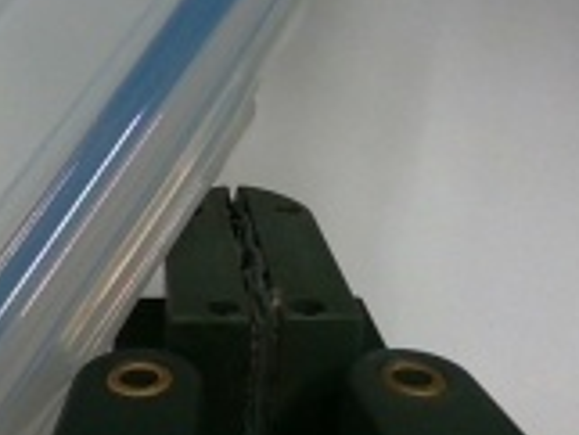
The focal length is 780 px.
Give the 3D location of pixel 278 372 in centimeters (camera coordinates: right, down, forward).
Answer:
(-0.1, 1.6, 8.1)

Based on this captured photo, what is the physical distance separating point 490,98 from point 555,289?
41 mm

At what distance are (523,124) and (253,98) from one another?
0.054 meters

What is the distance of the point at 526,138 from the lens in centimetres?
16.1

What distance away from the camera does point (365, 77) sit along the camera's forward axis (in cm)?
16.2

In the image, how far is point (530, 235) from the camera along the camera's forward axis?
0.498 ft

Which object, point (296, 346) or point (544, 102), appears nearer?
point (296, 346)

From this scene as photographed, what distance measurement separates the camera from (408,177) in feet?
0.503

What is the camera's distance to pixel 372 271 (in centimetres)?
14.4

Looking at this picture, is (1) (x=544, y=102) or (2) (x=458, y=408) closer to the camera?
(2) (x=458, y=408)

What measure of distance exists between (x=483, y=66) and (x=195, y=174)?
6.9 cm

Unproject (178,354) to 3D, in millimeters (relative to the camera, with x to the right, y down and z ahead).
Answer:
(-12, 14, 81)

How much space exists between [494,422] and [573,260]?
0.284ft

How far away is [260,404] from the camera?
8.2cm

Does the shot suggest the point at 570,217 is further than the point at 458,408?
Yes

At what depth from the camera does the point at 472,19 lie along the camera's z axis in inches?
6.79

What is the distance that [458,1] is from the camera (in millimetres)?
174

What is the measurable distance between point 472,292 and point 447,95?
42 mm

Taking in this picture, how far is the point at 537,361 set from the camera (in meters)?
0.141

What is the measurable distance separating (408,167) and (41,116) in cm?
7.2

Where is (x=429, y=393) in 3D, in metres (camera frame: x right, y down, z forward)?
(0.013, 0.016, 0.076)
